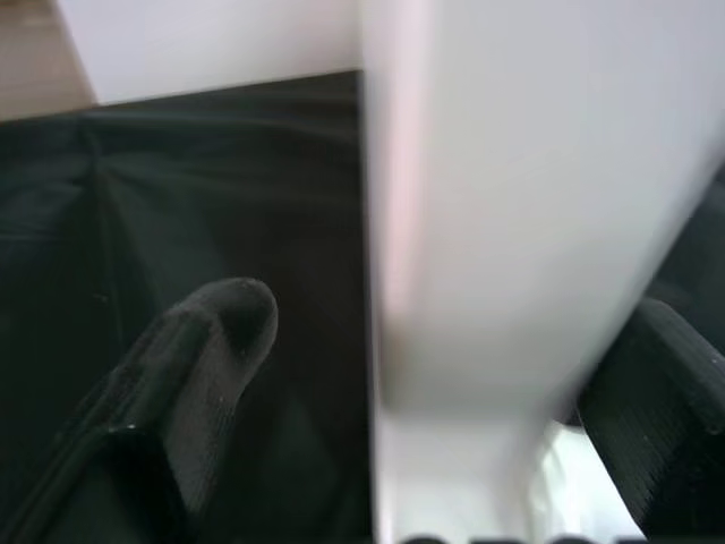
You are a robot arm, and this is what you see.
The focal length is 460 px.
Tell me how far into the scene the spot at pixel (x=690, y=427) sits, measured from the camera.
(A) 61mm (B) 34mm

(A) 61mm

What is the direct line distance between the spot at pixel (x=425, y=266) and the spot at pixel (x=690, y=427)?
(A) 7mm (B) 12mm (C) 22mm (D) 41mm

(D) 41mm

depth of the spot at pixel (x=420, y=313)
(A) 68mm (B) 104mm

(A) 68mm

Work out how far the spot at pixel (x=438, y=297) is from the spot at pixel (x=571, y=184).
(A) 23mm (B) 36mm (C) 58mm (D) 92mm

(A) 23mm

I'd like the distance from the camera to the spot at pixel (x=504, y=219).
(A) 59mm (B) 30mm (C) 118mm

(A) 59mm

What distance separates the spot at pixel (x=571, y=184) from the camera?
(A) 112mm (B) 56mm

(B) 56mm

